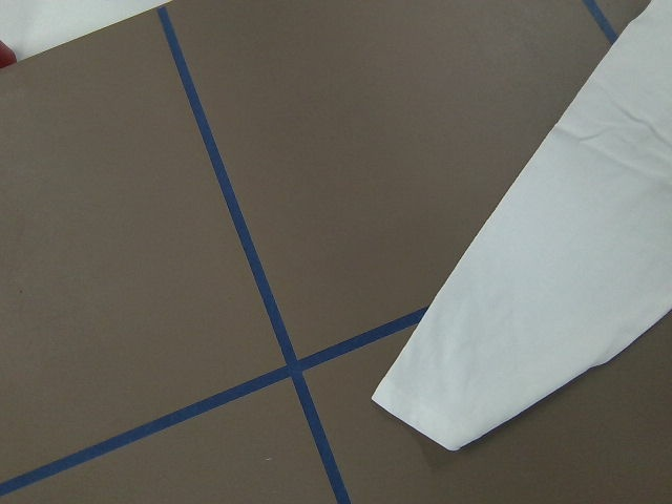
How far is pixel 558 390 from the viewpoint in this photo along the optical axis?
0.404m

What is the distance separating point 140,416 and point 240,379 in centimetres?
9.1

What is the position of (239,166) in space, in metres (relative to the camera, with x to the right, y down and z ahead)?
(-0.092, -0.085, 0.467)

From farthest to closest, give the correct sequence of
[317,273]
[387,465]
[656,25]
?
[656,25], [317,273], [387,465]

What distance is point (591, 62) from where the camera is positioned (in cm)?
47.1

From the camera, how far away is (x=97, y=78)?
0.500 m

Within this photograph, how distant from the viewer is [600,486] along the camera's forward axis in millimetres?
385

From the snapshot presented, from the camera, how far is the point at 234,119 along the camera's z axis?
0.479 meters

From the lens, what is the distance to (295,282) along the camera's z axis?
0.437 m

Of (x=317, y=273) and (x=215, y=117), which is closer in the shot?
(x=317, y=273)

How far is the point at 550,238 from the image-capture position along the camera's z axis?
432 millimetres

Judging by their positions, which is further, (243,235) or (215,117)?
(215,117)

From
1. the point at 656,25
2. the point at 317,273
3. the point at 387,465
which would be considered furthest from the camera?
the point at 656,25

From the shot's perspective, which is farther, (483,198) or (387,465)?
(483,198)

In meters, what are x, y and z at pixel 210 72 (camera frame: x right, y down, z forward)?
(-0.127, -0.184, 0.493)

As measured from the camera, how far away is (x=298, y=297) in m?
0.434

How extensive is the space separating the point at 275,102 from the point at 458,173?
0.190 m

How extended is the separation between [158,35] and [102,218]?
0.666 feet

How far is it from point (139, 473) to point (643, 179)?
0.508 metres

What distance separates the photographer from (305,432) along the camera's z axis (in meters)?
0.407

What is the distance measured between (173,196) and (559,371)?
37.6cm

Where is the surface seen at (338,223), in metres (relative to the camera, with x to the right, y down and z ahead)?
(0.002, -0.029, 0.448)

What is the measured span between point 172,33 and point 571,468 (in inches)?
21.69
